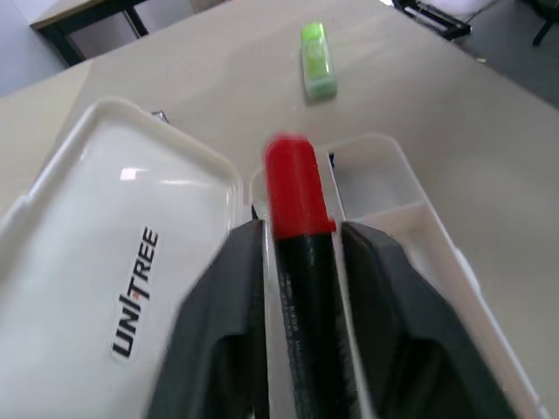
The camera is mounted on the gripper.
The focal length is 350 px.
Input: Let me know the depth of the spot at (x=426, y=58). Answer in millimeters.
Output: 267 millimeters
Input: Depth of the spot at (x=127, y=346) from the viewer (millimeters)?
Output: 113 millimeters
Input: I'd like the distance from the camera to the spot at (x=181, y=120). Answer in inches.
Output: 12.7 inches
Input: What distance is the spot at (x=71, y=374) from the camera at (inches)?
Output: 3.8 inches
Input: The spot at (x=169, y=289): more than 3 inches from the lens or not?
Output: yes
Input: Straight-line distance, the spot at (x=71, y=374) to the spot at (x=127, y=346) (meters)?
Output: 0.018 meters
